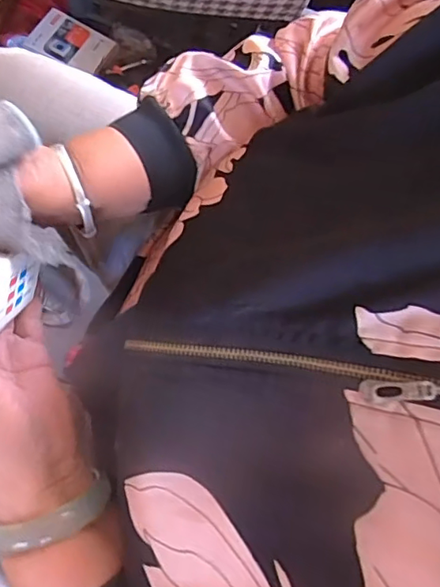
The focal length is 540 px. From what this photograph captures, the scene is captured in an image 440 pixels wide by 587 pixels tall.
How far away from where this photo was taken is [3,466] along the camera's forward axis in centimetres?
27.7

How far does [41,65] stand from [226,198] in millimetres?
231

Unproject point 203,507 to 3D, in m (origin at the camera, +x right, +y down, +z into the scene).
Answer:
(-0.013, 0.089, 0.259)

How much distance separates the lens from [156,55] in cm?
89.8

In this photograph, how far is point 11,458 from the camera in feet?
0.904

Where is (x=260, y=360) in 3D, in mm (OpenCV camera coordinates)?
(12, 25, 249)

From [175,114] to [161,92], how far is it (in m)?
0.022

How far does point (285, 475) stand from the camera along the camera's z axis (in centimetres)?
37.3

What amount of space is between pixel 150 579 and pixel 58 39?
0.841m

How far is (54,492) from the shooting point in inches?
11.65

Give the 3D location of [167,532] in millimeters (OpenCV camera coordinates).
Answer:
(-29, 102, 265)

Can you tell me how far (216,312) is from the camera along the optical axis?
0.827ft

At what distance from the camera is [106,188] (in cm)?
32.5

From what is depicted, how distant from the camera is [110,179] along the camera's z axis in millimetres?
323

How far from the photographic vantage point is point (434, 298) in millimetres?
206
